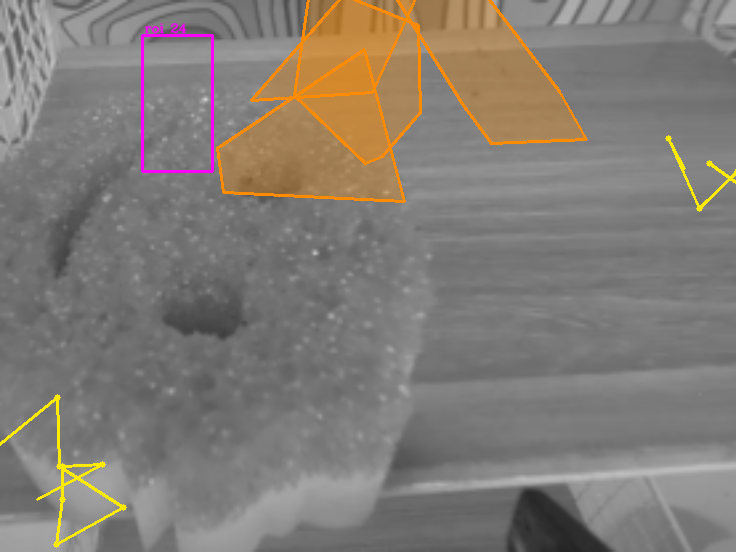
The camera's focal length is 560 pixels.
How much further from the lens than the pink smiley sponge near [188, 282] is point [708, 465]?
4.7 cm
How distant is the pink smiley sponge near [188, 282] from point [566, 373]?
9.6 cm
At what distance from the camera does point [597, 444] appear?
14.3 cm
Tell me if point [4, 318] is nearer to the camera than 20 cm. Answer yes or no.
yes
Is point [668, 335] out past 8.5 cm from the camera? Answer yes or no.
yes
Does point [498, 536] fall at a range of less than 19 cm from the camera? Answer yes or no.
no
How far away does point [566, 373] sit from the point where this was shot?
15.4 cm
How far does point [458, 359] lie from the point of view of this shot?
15.1 cm
